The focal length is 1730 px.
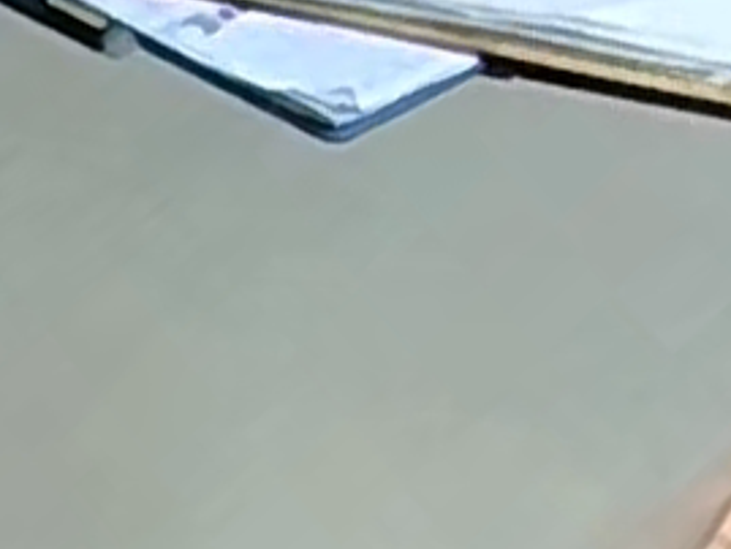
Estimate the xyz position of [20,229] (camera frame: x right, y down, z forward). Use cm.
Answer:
(-11.0, -1.4, 54.5)

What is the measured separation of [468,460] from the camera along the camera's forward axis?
46.9cm

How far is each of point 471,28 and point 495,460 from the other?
0.232m

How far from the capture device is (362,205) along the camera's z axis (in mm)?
565

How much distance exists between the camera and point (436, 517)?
0.451 meters

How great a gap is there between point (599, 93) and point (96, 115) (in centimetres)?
18.0

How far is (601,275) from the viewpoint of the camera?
54.0 centimetres

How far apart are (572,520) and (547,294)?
10.0 cm

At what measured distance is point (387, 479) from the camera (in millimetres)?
462

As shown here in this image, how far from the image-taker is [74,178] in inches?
22.50

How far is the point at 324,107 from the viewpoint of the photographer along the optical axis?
0.608m

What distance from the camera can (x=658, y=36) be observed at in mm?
650

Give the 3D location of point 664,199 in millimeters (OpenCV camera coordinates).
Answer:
(97, -24, 572)

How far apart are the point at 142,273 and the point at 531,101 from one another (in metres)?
0.170

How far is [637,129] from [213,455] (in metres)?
0.221

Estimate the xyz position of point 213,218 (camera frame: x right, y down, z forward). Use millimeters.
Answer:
(-49, -18, 555)

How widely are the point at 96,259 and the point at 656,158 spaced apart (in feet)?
0.635

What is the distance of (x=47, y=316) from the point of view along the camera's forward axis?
51.0 cm
